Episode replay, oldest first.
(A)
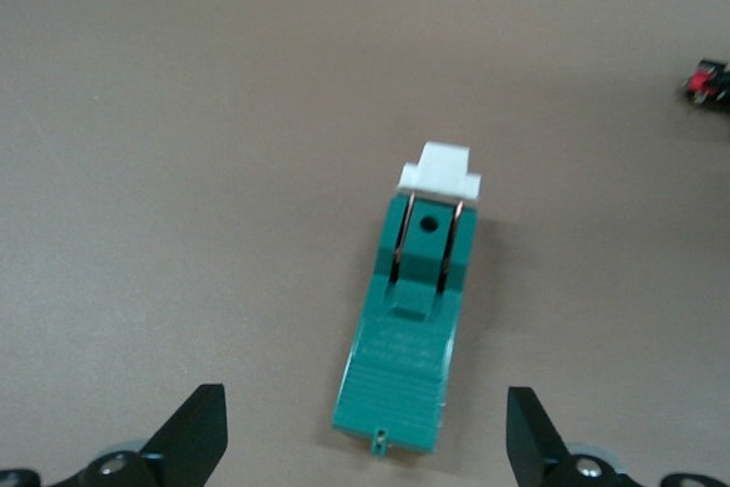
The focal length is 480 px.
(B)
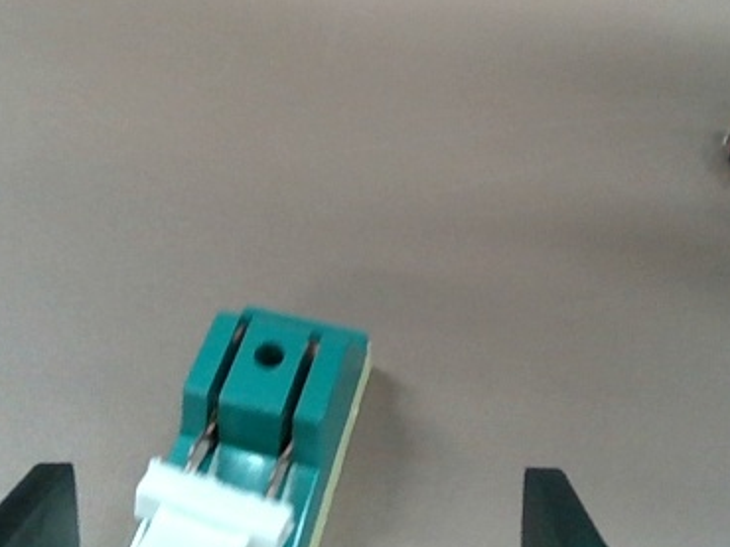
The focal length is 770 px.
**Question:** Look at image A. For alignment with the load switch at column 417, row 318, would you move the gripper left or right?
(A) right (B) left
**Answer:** A

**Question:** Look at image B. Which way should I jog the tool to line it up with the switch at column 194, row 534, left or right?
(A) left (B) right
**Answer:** A

